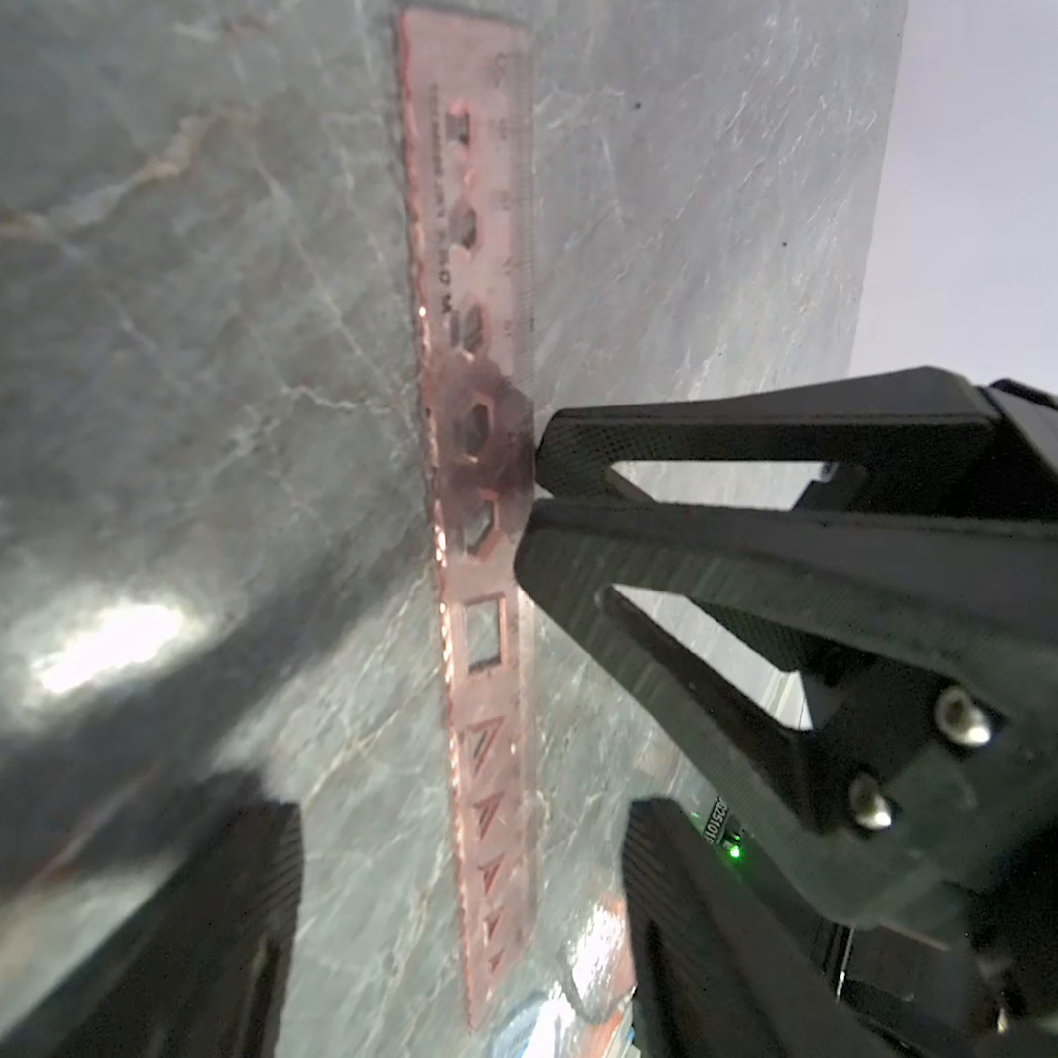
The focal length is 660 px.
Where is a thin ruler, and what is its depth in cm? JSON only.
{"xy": [460, 55], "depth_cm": 9.7}
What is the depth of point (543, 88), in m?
0.12
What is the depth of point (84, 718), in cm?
7.2
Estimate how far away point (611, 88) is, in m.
0.13
